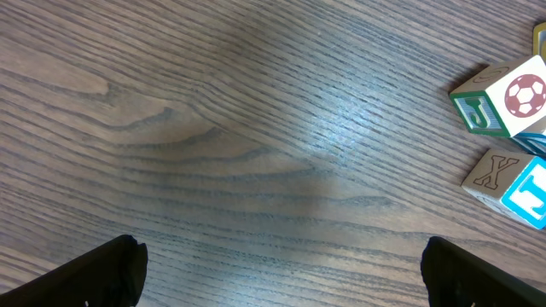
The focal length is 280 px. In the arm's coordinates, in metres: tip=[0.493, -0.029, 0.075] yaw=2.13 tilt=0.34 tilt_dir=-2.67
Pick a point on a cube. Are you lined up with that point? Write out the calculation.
Cube: pixel (499, 101)
Spot straight below the gripper: (268, 193)
Error right in the image: about 0.114 m
Error up in the image: about 0.056 m
Image right, in the arm's axes = (cos(yaw), sin(yaw)) = (cos(2.13), sin(2.13)) = (-0.531, 0.848)
Image up, in the arm's axes = (-sin(yaw), cos(yaw)) = (-0.848, -0.531)
Move = error right * image right + error up * image up = 0.114 * (-0.531, 0.848) + 0.056 * (-0.848, -0.531) = (-0.108, 0.067) m
Goal = tip + move = (0.493, -0.029) + (-0.108, 0.067) = (0.385, 0.038) m
Length of the move = sqrt((-0.108)^2 + 0.067^2) = 0.127 m
Lined up (within 0.02 m)? 0.127 >= 0.02, so no
